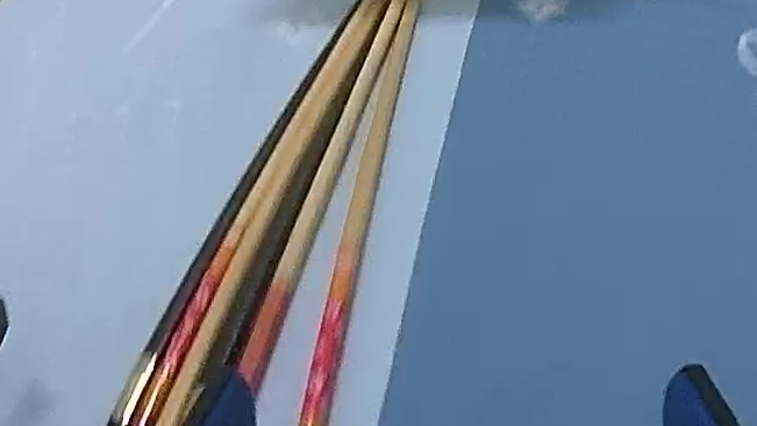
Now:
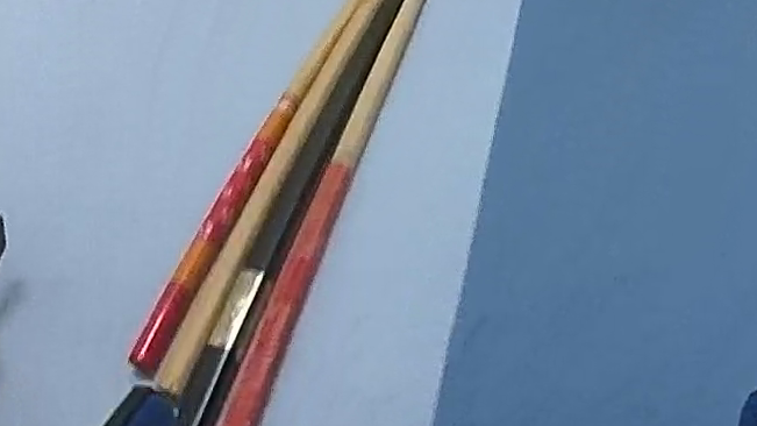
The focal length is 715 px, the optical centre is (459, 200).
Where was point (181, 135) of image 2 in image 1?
[152, 256]
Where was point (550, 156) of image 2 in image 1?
[474, 257]
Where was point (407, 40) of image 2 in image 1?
[349, 151]
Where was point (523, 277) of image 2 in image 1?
[445, 376]
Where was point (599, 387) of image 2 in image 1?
out of view
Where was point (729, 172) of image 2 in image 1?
[646, 257]
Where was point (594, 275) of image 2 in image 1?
[510, 369]
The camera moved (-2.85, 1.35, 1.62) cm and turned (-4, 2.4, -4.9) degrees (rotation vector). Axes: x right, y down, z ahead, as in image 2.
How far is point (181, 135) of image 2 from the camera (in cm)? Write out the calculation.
Same point in image 1: (152, 256)
Lens distortion: too large to triangulate
Depth ≈ 19.7 cm
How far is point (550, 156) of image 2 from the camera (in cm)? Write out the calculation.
Same point in image 1: (474, 257)
Lens distortion: small
Corrected for the turn = (474, 257) rotated by (4, -2.4, 4.9) degrees = (441, 207)
Parallax in x = 441 - 550 = -109 px
Pixels from centre = 441 - 459 = -18 px
Depth = (focal length × move right - pixels from centre × move ahead) / parallax = (715 × (-2.85) - (-18) × 1.62) / (-109) = (-2037.75 - (-29.16)) / (-109) = -2008.59 / (-109) = 18.4 cm
